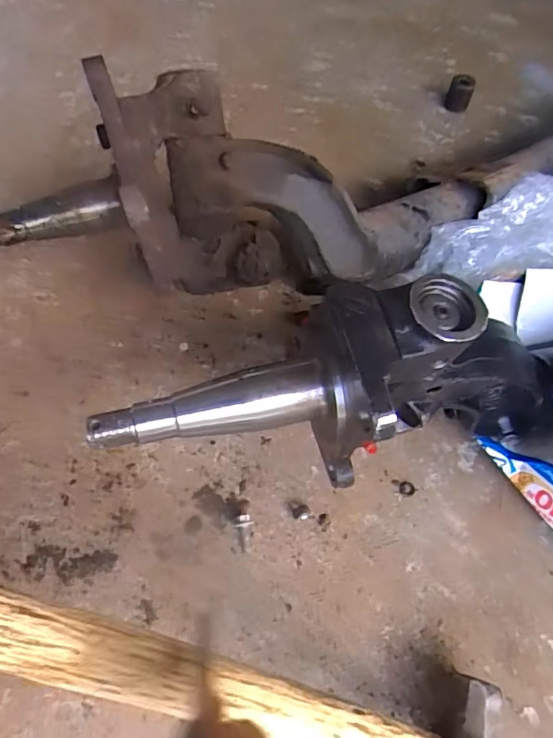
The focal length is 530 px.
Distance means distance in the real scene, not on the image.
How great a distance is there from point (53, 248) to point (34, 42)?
46.9 cm

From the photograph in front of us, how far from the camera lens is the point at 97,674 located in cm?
23.8

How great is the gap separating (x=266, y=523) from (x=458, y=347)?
246 mm

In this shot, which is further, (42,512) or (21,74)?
(21,74)

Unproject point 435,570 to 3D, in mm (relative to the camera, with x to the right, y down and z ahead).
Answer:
(132, 166, 436)

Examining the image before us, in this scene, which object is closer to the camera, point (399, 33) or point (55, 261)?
point (55, 261)

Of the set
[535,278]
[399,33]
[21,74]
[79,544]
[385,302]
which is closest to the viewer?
[385,302]

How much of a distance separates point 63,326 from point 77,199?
176 millimetres

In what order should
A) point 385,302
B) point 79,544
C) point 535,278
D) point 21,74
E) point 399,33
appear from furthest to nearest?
point 399,33, point 21,74, point 535,278, point 79,544, point 385,302

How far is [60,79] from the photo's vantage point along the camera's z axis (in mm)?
743

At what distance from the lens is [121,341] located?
531 millimetres

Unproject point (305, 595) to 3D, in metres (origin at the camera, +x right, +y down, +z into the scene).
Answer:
(0.023, 0.181, 0.421)

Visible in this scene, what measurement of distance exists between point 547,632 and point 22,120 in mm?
814

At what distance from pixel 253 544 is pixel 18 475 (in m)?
0.213

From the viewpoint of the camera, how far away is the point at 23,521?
436mm

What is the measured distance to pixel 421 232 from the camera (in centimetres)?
51.3

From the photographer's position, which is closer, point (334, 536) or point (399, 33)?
point (334, 536)

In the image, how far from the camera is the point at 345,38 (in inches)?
34.76

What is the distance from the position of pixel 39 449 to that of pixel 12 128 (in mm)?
453

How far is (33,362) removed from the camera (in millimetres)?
514

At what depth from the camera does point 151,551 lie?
0.433 meters

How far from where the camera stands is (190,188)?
1.379ft

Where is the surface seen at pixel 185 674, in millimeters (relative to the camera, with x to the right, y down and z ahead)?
(-45, 150, 258)
